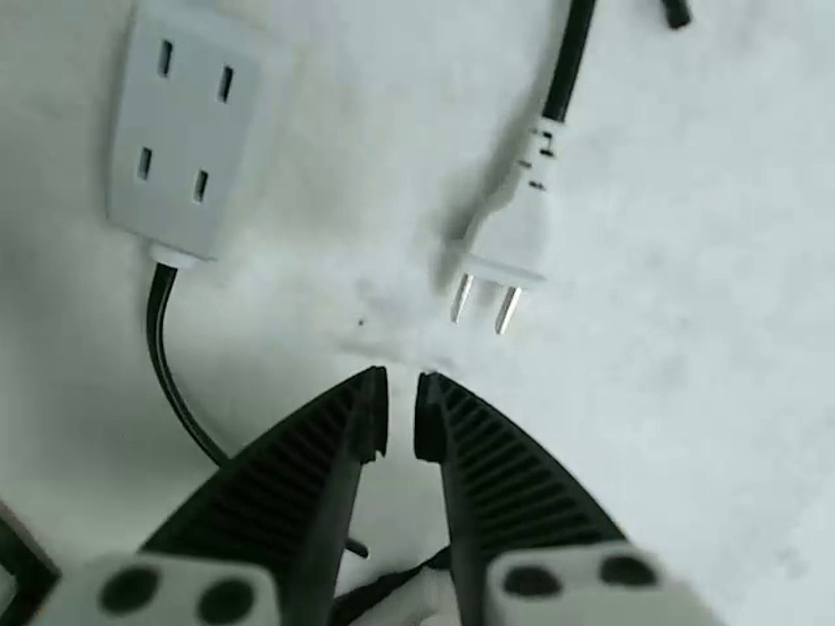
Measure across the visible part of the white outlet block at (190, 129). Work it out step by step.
Physical size ≈ 3.0 cm
Edge pixels: (111, 110), (249, 143)
Apparent size = √((249 - 111)² + (143 - 110)²) = 142 px
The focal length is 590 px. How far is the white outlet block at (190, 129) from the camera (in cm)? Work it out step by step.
Distance = focal length · physical size / apparent size = 590 · 3.0 / 142 = 12.5 cm
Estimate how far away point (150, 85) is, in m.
0.127
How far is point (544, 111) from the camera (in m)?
0.137
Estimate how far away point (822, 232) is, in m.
0.150
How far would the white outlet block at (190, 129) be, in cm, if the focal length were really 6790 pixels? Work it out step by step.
Distance = focal length · physical size / apparent size = 6790 · 3.0 / 142 = 143.5 cm
